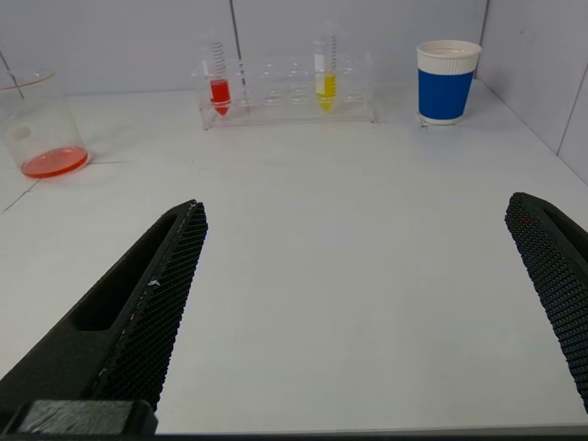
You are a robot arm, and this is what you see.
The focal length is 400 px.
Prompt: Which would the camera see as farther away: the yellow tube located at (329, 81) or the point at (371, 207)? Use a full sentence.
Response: When the yellow tube located at (329, 81) and the point at (371, 207) are compared by camera distance, the farther is the yellow tube located at (329, 81).

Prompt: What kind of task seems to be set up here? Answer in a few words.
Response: Handling tubes of coloured liquid

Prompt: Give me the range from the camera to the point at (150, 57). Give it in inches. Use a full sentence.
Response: The point at (150, 57) is at a depth of 27.2 in.

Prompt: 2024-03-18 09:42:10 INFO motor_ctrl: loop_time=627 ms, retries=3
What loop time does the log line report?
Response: 627 ms

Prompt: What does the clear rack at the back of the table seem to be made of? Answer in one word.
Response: Plastic

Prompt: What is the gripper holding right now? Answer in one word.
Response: Nothing

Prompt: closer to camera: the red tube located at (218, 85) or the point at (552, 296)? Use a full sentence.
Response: Of the red tube located at (218, 85) and the point at (552, 296), the shallower in depth is the point at (552, 296).

